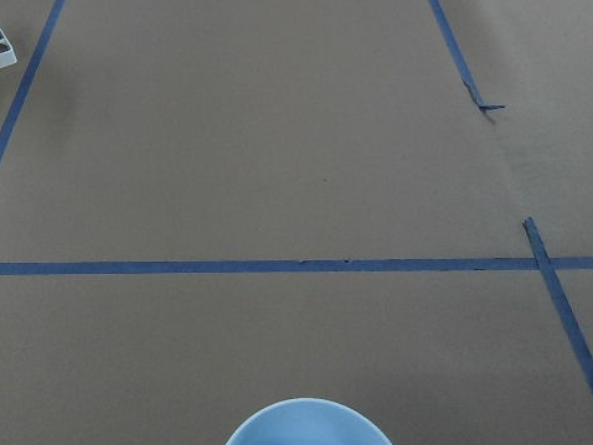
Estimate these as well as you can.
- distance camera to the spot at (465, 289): 39 cm
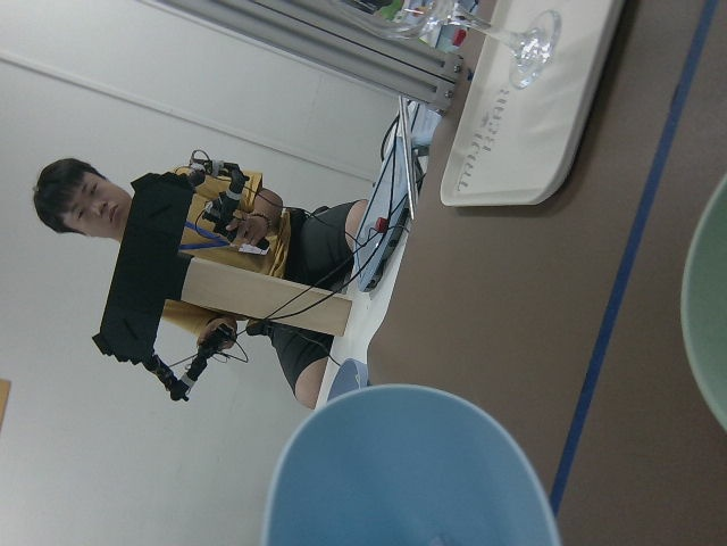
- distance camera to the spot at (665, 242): 28 cm
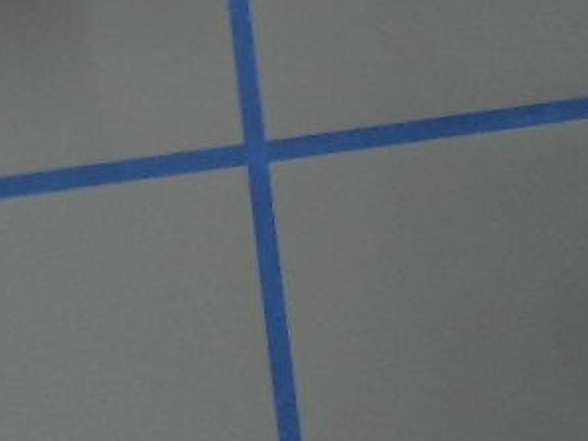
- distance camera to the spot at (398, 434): 41 cm
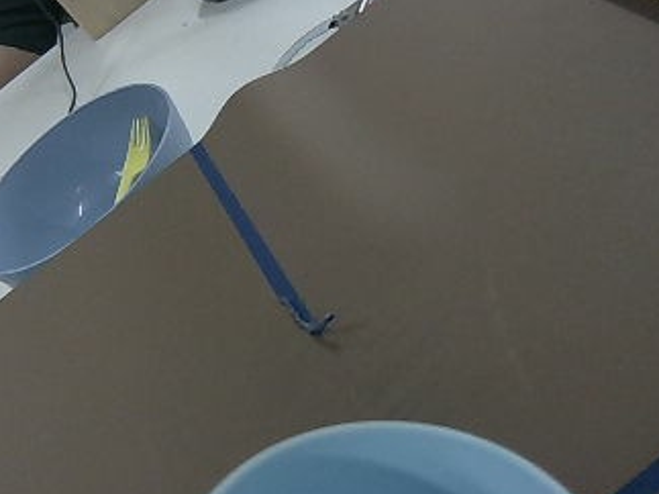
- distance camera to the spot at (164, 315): 53 cm
